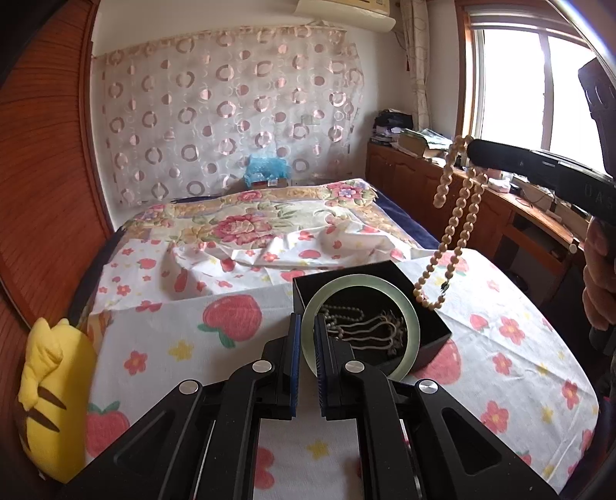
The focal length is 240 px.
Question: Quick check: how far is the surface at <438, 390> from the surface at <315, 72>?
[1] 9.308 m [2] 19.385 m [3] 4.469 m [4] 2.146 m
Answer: 4

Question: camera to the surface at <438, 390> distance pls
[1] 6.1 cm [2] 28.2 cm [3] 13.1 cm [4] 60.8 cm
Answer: 1

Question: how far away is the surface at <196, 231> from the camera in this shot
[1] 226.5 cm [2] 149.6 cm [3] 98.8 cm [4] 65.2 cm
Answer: 3

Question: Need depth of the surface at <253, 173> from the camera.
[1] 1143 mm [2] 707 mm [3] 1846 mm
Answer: 3

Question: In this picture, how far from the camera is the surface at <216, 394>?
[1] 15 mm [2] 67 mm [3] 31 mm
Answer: 2

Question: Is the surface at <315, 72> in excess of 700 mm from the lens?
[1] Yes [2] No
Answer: 1

